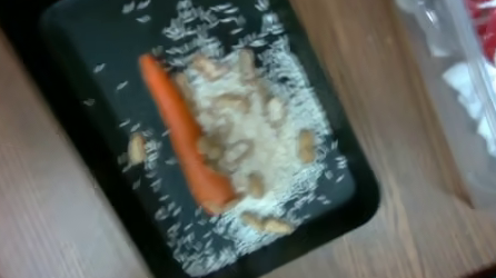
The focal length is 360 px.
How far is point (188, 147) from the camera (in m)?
0.287
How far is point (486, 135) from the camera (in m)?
0.278
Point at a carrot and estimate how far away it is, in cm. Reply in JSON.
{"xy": [184, 137], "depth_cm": 28.7}
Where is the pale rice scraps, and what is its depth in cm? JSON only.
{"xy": [249, 137], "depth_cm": 29.3}
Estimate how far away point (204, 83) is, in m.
0.288
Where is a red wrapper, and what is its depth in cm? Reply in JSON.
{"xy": [489, 19], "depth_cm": 23.9}
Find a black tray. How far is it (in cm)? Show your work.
Location: (355, 204)
Opposite edges: (83, 157), (309, 41)
Size in the image = sqrt((309 - 83)^2 + (157 - 41)^2) = 254 px
True size: about 20.4 cm
Depth = focal length * true size / size in the image = 360 * 20.4 / 254 = 28.9 cm
